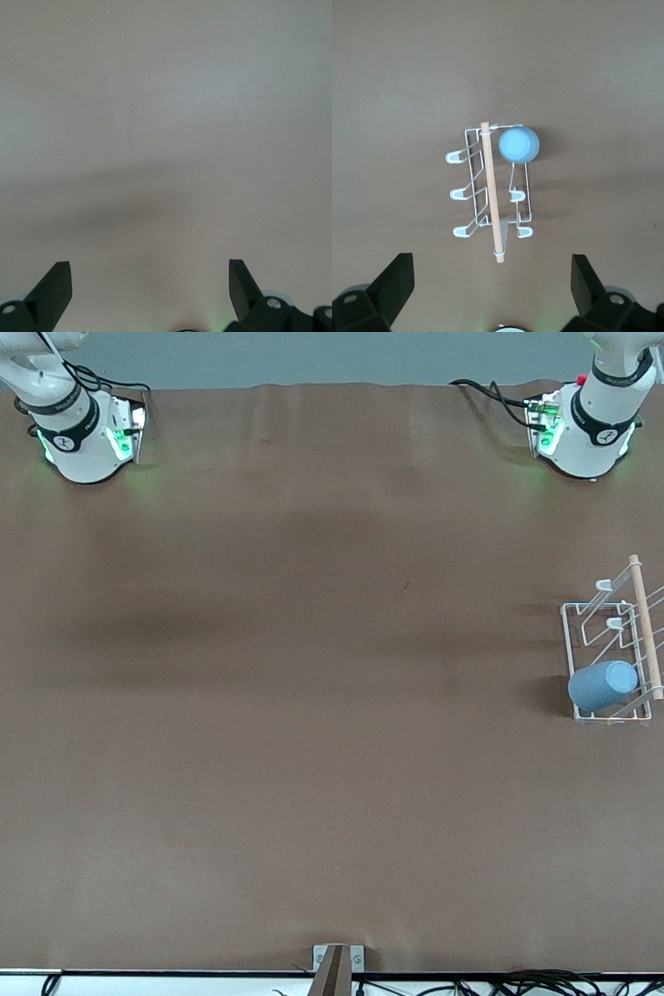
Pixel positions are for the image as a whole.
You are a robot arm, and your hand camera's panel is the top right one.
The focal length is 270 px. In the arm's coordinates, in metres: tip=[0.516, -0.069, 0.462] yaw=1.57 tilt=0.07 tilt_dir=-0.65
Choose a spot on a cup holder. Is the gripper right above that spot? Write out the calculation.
Cup holder: pixel (518, 196)
Where the gripper would land: (513, 166)
Offset right in the picture ≈ 0.012 m
Offset up in the picture ≈ -0.033 m
Picture right, in the arm's axes = (cos(yaw), sin(yaw)) = (cos(1.57), sin(1.57)) = (0.001, 1.000)
Picture up, in the arm's axes = (-sin(yaw), cos(yaw)) = (-1.000, 0.001)
Move = offset right · picture right + offset up · picture up = 0.012 · (0.001, 1.000) + (-0.033) · (-1.000, 0.001) = (0.033, 0.012) m
New position = tip + move = (0.516, -0.069) + (0.033, 0.012) = (0.549, -0.057) m
Length of the move = √(0.033² + 0.012²) = 0.035 m
Lined up (within 0.02 m)? 0.035 ≥ 0.02, so no
